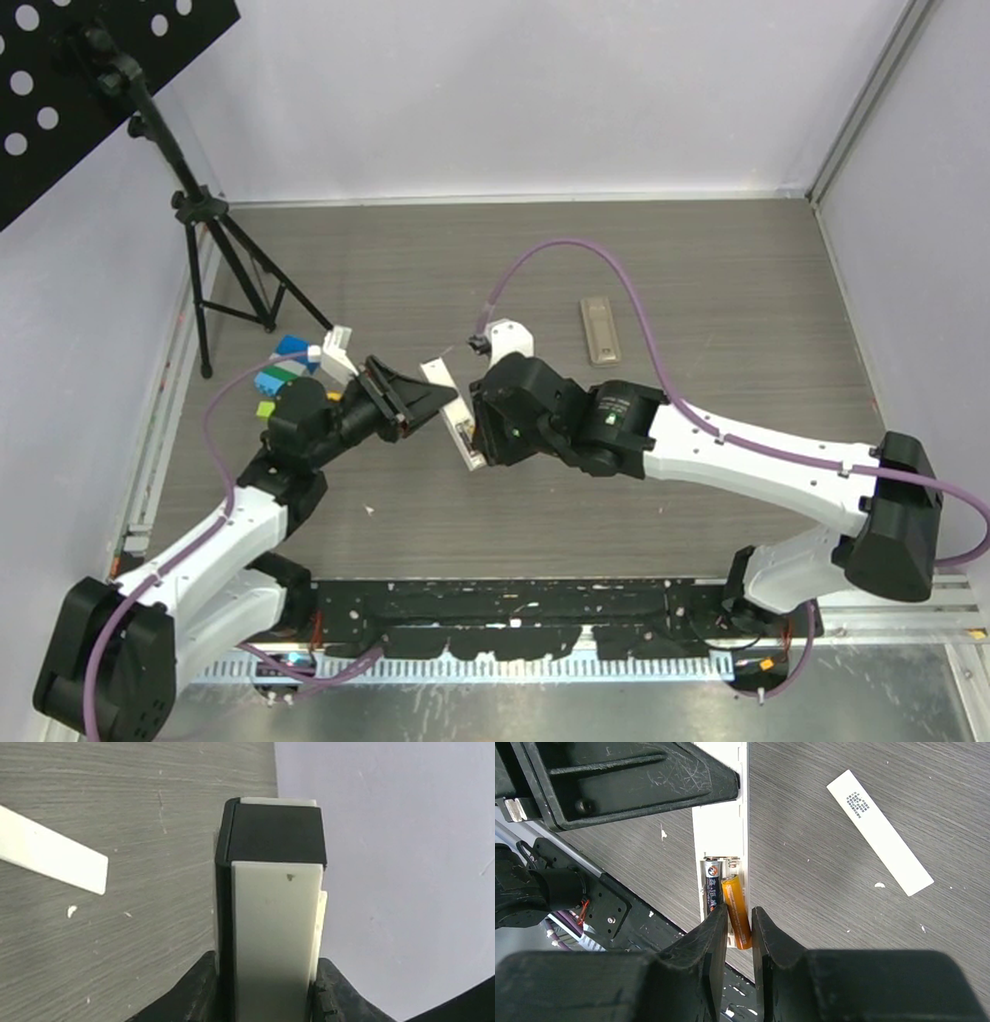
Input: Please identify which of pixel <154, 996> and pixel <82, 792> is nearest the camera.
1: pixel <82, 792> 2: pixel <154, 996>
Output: 1
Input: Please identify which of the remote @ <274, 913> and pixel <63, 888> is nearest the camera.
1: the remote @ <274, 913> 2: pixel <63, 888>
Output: 1
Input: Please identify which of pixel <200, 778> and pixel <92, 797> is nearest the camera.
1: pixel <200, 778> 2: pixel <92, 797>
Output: 2
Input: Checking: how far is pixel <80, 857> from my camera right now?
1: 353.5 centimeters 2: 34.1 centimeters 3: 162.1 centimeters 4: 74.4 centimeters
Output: 2
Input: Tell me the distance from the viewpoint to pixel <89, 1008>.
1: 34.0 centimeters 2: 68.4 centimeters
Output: 1
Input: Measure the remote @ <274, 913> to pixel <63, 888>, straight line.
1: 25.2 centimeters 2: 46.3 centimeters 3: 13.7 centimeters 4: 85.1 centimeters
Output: 1
